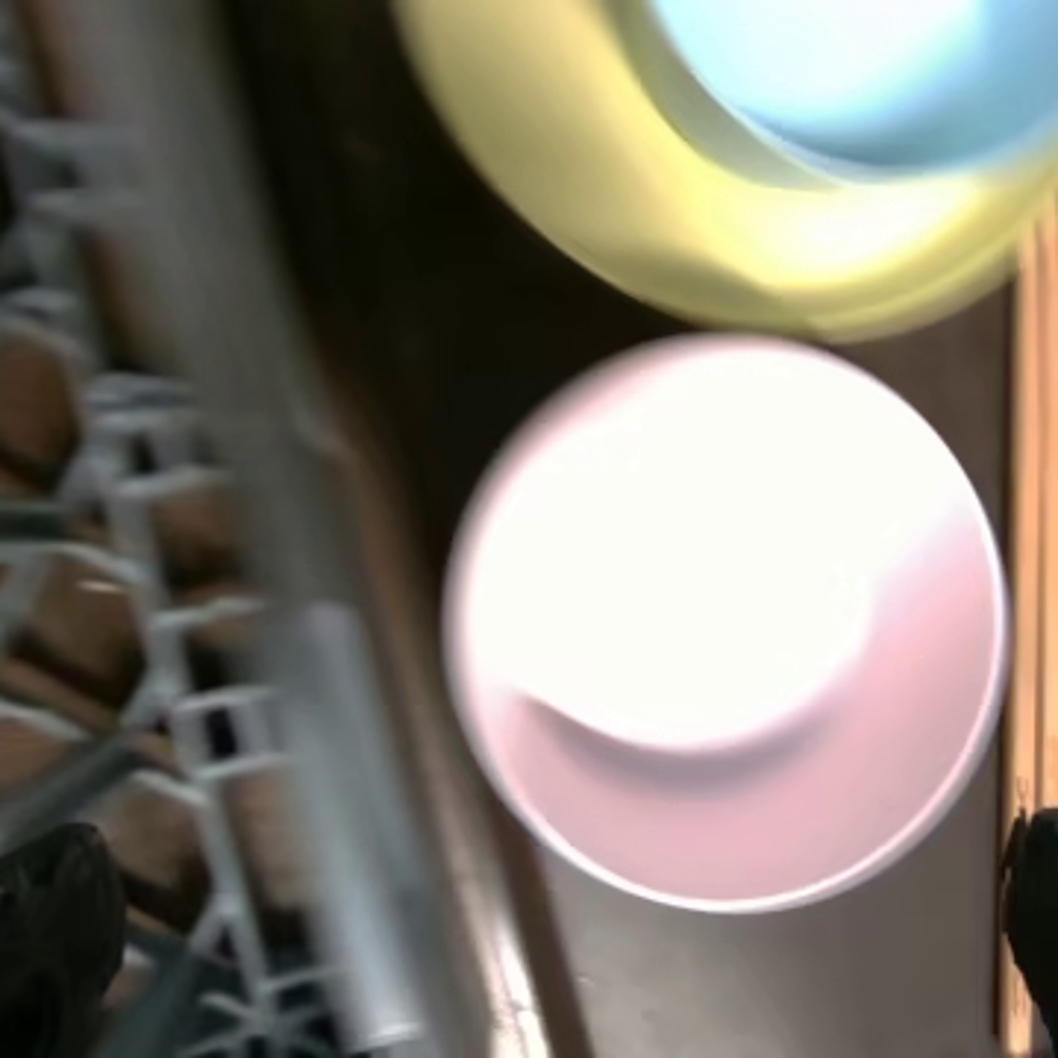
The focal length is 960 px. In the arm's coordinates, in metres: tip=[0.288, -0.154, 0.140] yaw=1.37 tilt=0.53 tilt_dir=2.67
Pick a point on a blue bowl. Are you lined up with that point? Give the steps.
Blue bowl: at (883, 86)
Where the gripper would land: (472, 724)
Offset right in the picture ≈ 0.109 m
Offset up in the picture ≈ 0.161 m
Picture right, in the arm's axes = (cos(yaw), sin(yaw)) = (cos(1.37), sin(1.37)) = (0.199, 0.980)
Picture up, in the arm's axes = (-sin(yaw), cos(yaw)) = (-0.980, 0.199)
Move = offset right × picture right + offset up × picture up = 0.109 × (0.199, 0.980) + 0.161 × (-0.980, 0.199) = (-0.136, 0.139) m
Target = tip + move = (0.288, -0.154) + (-0.136, 0.139) = (0.152, -0.015) m
Distance to move = √((-0.136)² + 0.139²) = 0.194 m
Lined up (within 0.02 m)? 0.194 ≥ 0.02, so no
